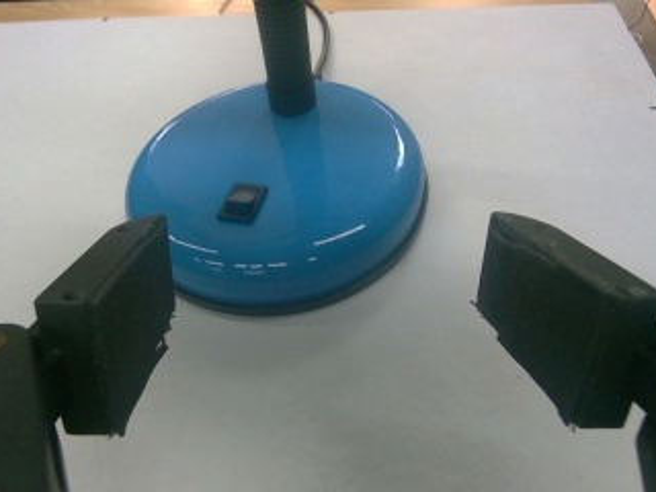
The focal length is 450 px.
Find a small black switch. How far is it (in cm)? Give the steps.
Location: (240, 201)
Edge pixels: (227, 195), (257, 210)
Size in the image = √((257 − 227)² + (210 − 195)²) = 34 px
True size ≈ 1.4 cm
Depth = focal length × true size / size in the image = 450 × 1.4 / 34 = 18.5 cm
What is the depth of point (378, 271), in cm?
18.2
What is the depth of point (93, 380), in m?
0.069
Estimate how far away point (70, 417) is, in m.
0.071
